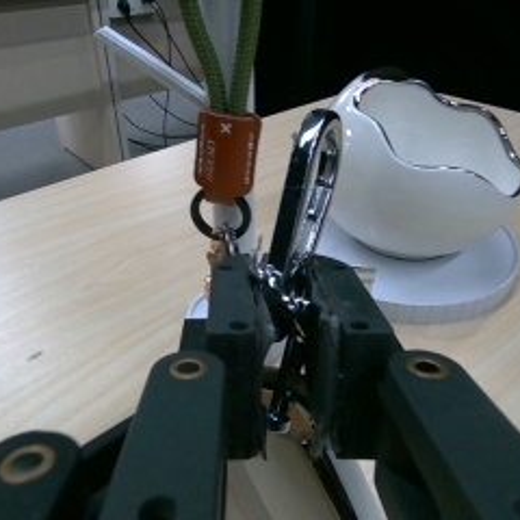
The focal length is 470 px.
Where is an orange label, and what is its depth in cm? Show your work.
Position in the image: (224, 159)
Edge pixels: (222, 203), (230, 115)
Size in pixels = sqrt((230 - 222)^2 + (203 - 115)^2) = 88 px
True size ≈ 3.6 cm
Depth = focal length * true size / size in pixels = 470 * 3.6 / 88 = 19.2 cm
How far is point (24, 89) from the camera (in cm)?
142.0
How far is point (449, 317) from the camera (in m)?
0.28
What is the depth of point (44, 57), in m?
1.41
